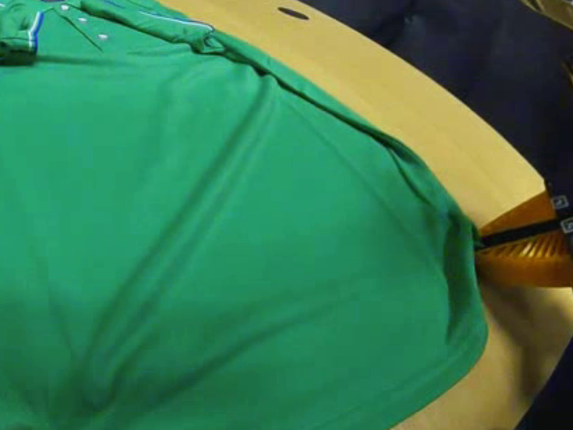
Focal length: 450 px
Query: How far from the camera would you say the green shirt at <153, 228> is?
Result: Somewhere near 7.3 inches.
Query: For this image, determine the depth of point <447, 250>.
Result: It's 10.8 inches away.
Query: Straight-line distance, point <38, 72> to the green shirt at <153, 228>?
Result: About 6.6 inches, straight-line.
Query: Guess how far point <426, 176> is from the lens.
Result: About 13.2 inches from the camera.
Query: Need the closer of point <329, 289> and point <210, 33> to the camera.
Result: Point <329, 289>, by the look of it.
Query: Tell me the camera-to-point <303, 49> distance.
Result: 19.2 inches from the camera.
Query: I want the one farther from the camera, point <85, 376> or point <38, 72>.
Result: Looks like point <38, 72>.
